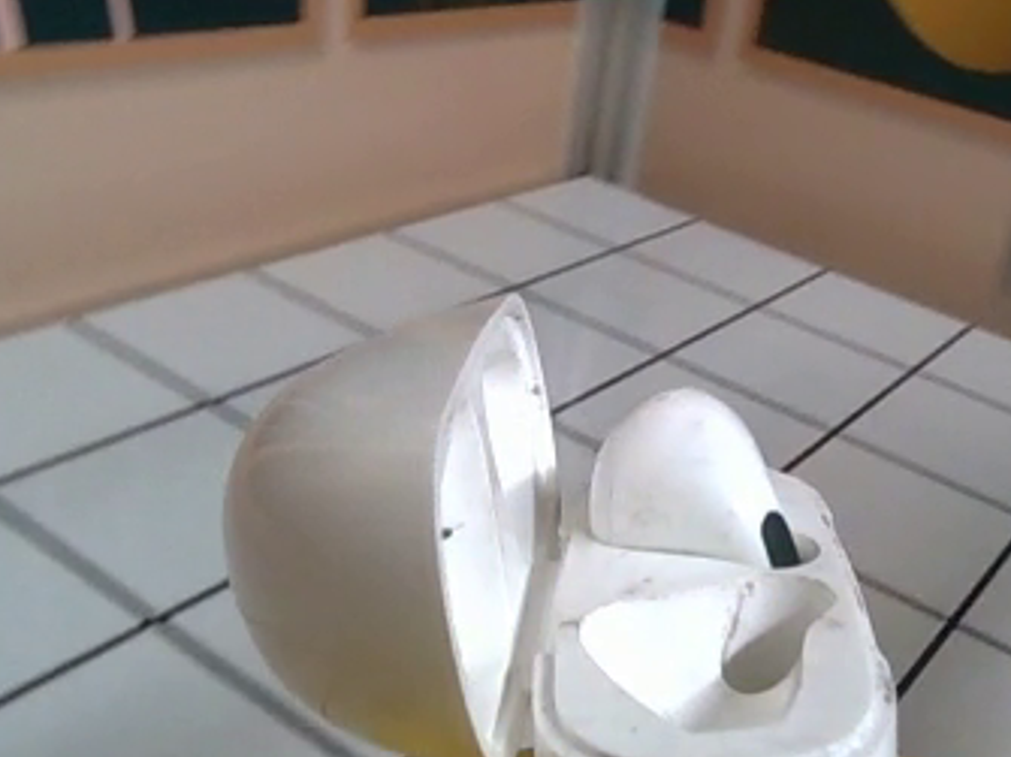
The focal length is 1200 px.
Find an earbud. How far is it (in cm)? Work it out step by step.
Position in the image: (677, 487)
Opposite edges: (598, 460), (771, 485)
Span in pixels = sqrt((771 - 598)^2 + (485 - 460)^2) = 175 px
Real span: about 1.2 cm
Distance from the camera = focal length * real span / span in pixels = 1200 * 1.2 / 175 = 8.2 cm
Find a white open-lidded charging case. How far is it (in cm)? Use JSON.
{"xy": [698, 692], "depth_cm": 6.9}
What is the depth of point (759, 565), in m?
0.079
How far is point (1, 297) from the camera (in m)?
0.555
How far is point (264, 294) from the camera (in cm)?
60.1
